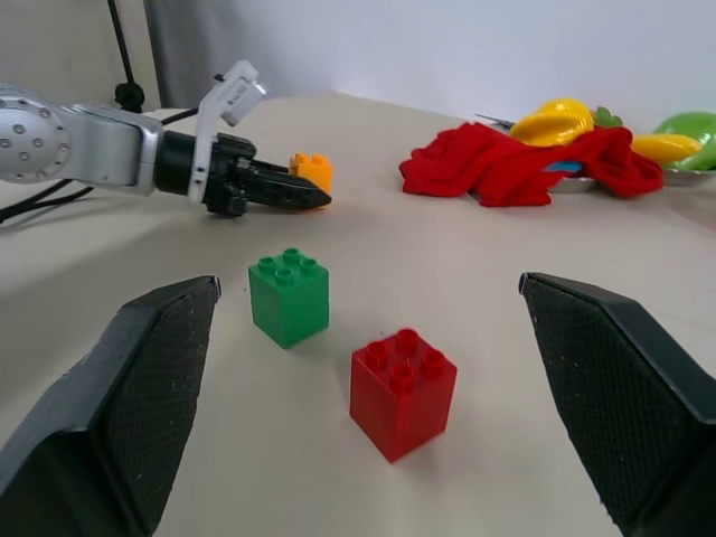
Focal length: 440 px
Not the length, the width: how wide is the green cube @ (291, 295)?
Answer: 4.4 centimeters
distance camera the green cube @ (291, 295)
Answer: 22.5 centimeters
